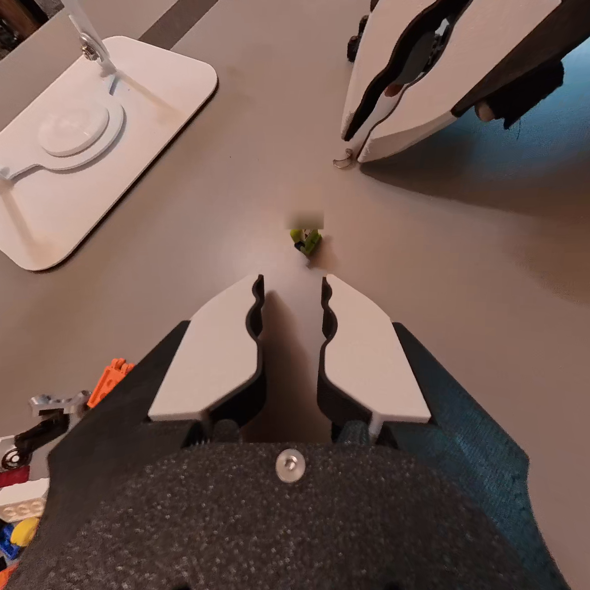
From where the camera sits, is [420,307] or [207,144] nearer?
[420,307]

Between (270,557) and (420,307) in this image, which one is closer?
(270,557)

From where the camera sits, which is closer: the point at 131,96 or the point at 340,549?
the point at 340,549

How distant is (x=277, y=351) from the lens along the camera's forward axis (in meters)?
0.143

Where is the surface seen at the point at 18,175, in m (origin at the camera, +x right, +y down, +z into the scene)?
(-0.237, -0.102, 0.212)

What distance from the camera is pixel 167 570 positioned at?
0.121 ft

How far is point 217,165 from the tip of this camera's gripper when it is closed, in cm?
11.8

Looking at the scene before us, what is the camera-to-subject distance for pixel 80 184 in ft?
0.655

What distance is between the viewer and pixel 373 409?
2.51 inches

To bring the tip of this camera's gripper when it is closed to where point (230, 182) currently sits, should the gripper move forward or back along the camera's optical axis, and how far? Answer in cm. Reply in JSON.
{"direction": "forward", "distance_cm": 4.0}

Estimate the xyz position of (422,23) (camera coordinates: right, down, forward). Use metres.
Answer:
(0.061, -0.130, 0.118)

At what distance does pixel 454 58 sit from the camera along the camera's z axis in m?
0.112

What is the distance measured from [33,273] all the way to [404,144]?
27.0 centimetres

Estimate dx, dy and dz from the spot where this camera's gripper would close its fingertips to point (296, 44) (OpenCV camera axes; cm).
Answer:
(0.2, -21.2, 7.5)

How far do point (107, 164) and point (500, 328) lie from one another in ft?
0.975

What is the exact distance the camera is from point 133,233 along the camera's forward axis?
0.182 m

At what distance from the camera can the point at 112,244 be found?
18.2cm

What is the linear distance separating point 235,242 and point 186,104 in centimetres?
14.3

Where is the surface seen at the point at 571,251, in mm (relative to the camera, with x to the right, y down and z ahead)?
(151, -24, 135)

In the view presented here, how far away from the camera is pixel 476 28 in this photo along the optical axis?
10.4 cm

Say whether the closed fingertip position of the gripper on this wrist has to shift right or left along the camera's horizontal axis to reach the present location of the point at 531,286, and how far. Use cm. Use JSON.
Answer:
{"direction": "right", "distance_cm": 12.9}

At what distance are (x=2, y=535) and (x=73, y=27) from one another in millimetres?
463

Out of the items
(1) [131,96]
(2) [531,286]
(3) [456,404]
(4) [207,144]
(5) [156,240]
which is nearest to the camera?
(3) [456,404]

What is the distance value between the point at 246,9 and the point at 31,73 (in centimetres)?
23.8

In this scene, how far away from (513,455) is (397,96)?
232 millimetres

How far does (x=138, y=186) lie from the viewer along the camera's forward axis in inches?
7.69

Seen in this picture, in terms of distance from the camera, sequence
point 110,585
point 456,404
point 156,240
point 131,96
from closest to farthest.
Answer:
point 110,585, point 456,404, point 156,240, point 131,96
